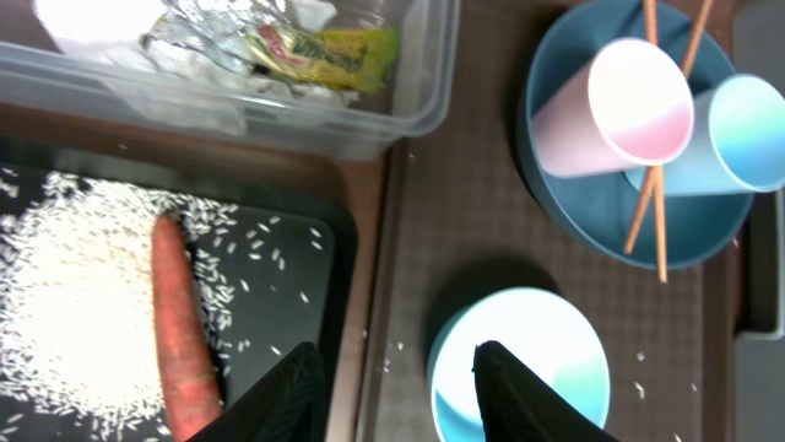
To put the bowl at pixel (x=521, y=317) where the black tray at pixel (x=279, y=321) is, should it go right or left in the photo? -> left
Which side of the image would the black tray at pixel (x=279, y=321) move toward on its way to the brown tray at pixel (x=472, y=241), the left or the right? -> right
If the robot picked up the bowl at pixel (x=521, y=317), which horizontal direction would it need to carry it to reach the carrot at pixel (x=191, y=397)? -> left
